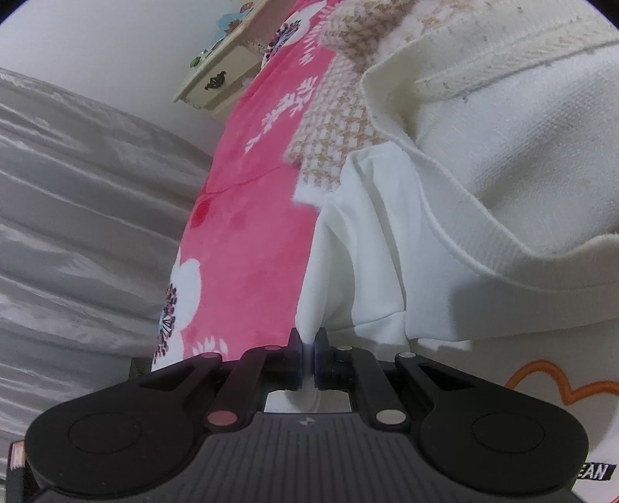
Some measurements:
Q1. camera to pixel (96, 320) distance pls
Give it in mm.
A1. 911 mm

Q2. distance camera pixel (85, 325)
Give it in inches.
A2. 34.2 in

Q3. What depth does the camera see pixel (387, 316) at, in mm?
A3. 125 mm

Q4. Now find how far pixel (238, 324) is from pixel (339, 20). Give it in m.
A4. 0.276 m

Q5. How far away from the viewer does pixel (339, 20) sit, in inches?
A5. 5.9 in

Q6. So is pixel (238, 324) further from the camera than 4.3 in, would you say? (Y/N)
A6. Y

